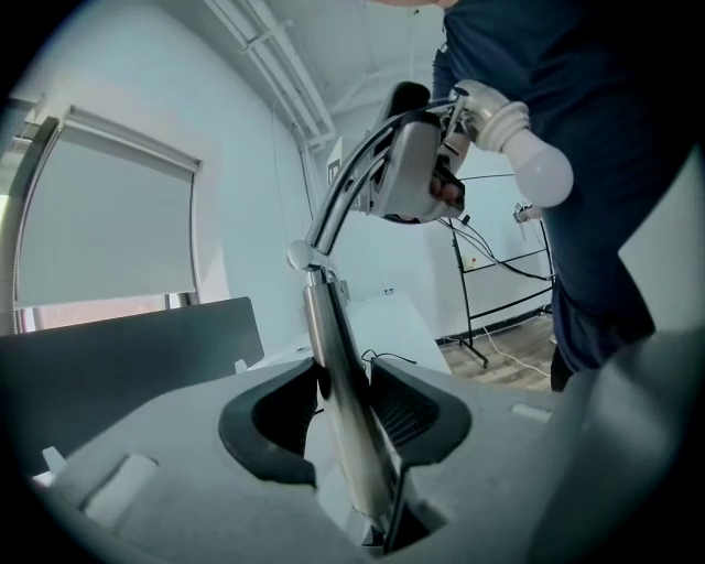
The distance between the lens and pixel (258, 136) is 35.8 in.
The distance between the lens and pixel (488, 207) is 52.0 in.
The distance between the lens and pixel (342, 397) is 3.5 in.
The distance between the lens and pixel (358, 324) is 32.8 in.
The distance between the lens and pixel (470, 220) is 53.7 in.
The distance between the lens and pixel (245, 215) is 28.6 in.
